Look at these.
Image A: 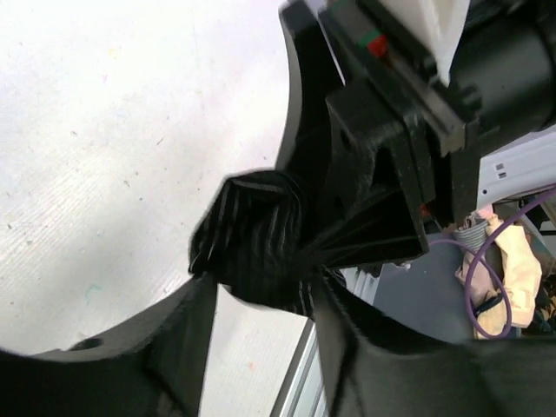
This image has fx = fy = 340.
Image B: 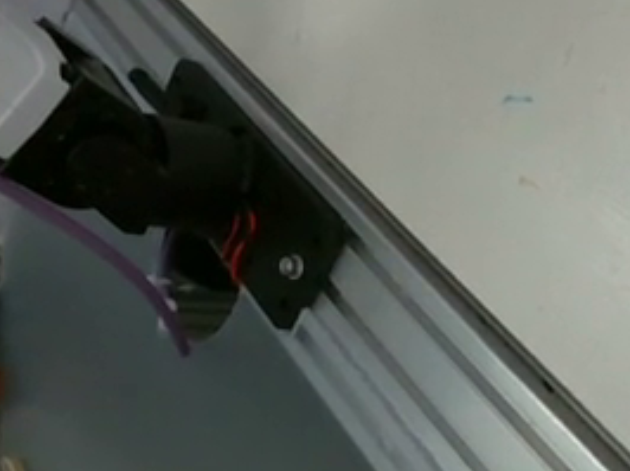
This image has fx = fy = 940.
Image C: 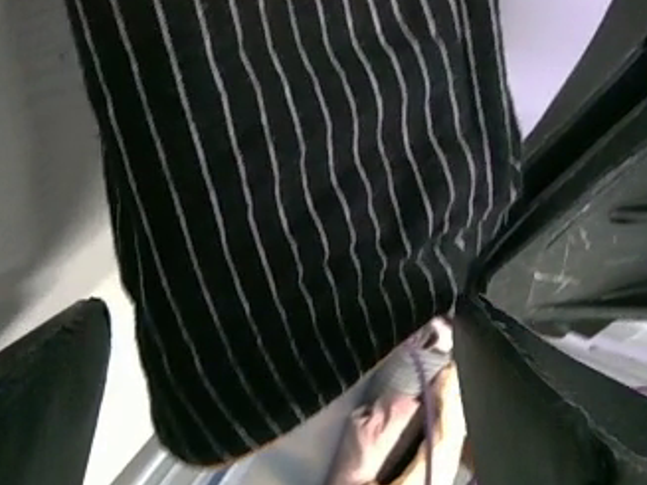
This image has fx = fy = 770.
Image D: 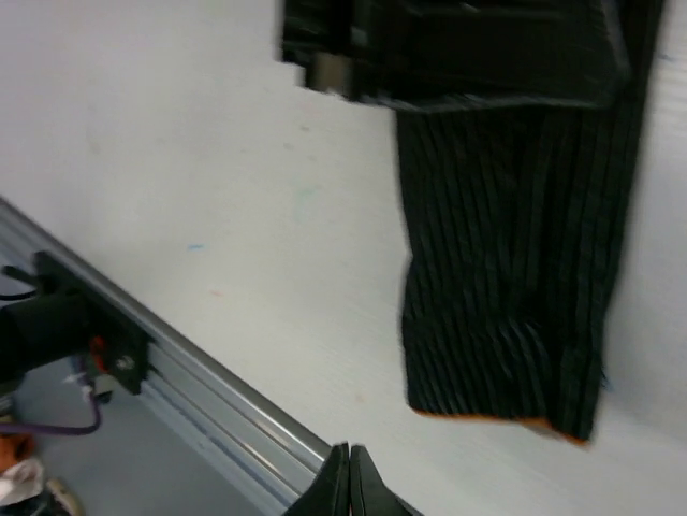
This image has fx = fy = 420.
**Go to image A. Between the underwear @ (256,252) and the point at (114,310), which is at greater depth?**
The point at (114,310) is further.

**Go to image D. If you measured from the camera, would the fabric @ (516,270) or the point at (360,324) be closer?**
The fabric @ (516,270) sits closer.

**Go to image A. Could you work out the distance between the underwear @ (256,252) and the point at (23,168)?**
Roughly 26.3cm.

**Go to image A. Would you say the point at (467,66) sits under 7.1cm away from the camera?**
no

